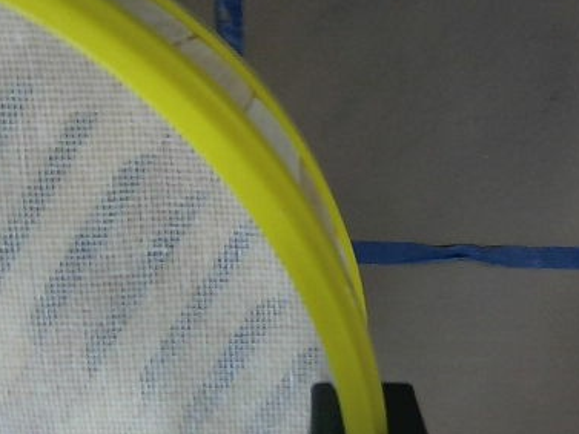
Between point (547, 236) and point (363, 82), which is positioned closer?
point (363, 82)

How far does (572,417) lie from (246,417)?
0.660 ft

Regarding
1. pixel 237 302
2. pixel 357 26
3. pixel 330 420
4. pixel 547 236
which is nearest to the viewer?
pixel 330 420

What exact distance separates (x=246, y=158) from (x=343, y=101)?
163 millimetres

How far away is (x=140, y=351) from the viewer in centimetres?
17.4

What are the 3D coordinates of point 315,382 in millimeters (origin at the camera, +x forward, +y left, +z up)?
(160, -6, -36)

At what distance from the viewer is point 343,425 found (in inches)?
5.43

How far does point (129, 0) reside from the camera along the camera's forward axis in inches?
4.62

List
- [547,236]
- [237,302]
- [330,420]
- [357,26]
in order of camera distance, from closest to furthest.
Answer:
[330,420] < [237,302] < [357,26] < [547,236]

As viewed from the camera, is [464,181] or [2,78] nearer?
[2,78]

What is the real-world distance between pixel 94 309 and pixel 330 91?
0.440ft

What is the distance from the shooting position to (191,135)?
112 mm

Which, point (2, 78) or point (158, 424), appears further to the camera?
point (158, 424)

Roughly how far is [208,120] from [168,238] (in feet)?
0.19

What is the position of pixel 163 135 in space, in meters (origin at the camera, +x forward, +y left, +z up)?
(0.153, 0.027, 0.017)

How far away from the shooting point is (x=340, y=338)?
0.409 feet

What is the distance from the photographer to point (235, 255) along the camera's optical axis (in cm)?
16.1

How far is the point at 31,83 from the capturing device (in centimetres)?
15.2

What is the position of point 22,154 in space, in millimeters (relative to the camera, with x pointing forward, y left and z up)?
(160, 59, 14)

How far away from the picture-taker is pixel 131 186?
0.524ft

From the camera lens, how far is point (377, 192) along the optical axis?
28.2 cm

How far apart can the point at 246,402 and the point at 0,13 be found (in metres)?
0.10

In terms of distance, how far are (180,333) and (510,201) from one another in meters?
0.16
